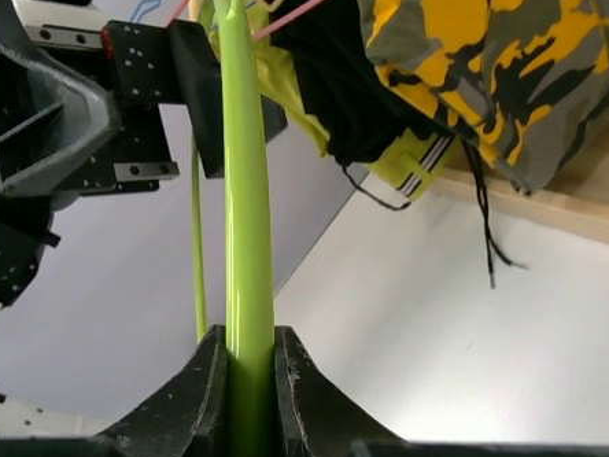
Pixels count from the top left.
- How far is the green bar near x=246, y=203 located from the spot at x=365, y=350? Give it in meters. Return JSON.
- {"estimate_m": 0.584}
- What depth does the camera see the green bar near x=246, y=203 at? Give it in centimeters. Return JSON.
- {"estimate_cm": 13.1}
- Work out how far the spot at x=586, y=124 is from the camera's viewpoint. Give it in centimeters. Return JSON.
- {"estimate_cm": 51.9}
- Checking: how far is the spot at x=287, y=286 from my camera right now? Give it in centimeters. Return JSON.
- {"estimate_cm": 87.8}
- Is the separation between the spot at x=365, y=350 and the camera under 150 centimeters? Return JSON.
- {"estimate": true}
